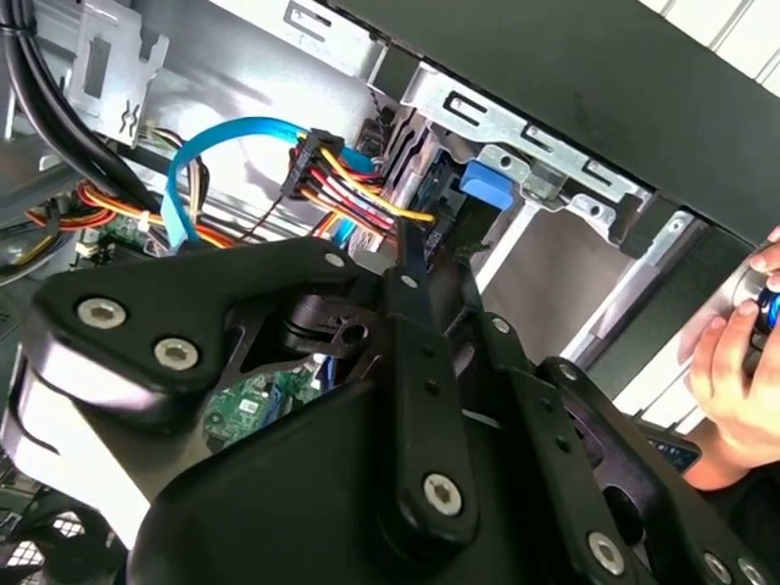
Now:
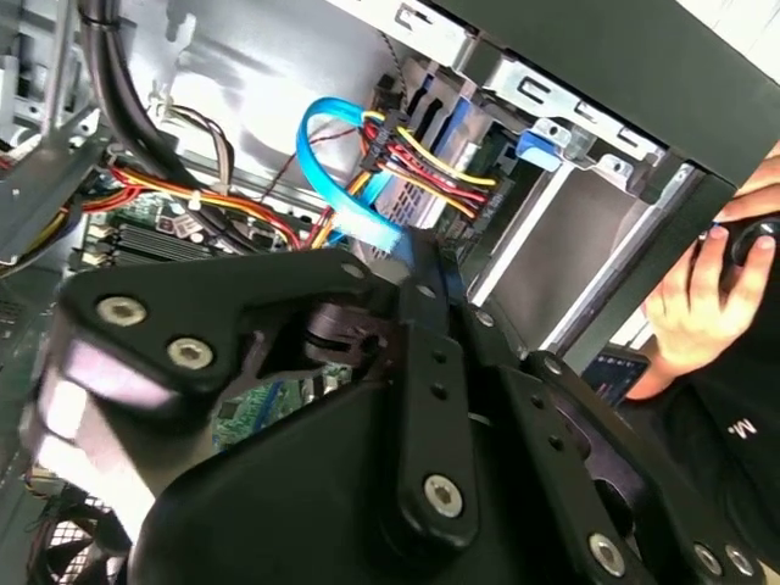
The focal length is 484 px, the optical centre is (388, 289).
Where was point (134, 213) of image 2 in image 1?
[125, 235]
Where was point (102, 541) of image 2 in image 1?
[50, 572]
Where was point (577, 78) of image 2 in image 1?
[517, 95]
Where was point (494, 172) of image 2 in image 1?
[436, 207]
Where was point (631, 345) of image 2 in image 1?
[677, 428]
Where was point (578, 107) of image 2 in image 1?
[526, 132]
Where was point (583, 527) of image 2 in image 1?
on the gripper
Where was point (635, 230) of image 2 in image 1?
[620, 289]
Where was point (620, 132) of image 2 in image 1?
[587, 165]
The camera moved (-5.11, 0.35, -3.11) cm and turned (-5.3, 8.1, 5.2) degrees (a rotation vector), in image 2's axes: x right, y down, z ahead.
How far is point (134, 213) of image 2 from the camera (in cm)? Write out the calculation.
Same point in image 1: (125, 235)
Lens distortion: small
Without the rotation = (125, 235) rotated by (5.3, -8.1, -5.2) degrees = (17, 212)
Disparity in x = 17 − 134 = -117 px
Pixels from centre = 17 − 388 = -371 px
Depth = (focal length × move right − pixels from centre × move ahead) / disparity = (484 × (-5.11) − (-371) × (-3.11)) / (-117) = (-2473.24 − 1153.81) / (-117) = -3627.05 / (-117) = 31.0 cm
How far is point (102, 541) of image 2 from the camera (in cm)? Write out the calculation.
Same point in image 1: (50, 572)
Lens distortion: small
Without the rotation = (50, 572) rotated by (5.3, -8.1, -5.2) degrees = (-12, 576)
Disparity in x = -12 − 102 = -114 px
Pixels from centre = -12 − 388 = -400 px
Depth = (focal length × move right − pixels from centre × move ahead) / disparity = (484 × (-5.11) − (-400) × (-3.11)) / (-114) = (-2473.24 − 1244) / (-114) = -3717.24 / (-114) = 32.6 cm
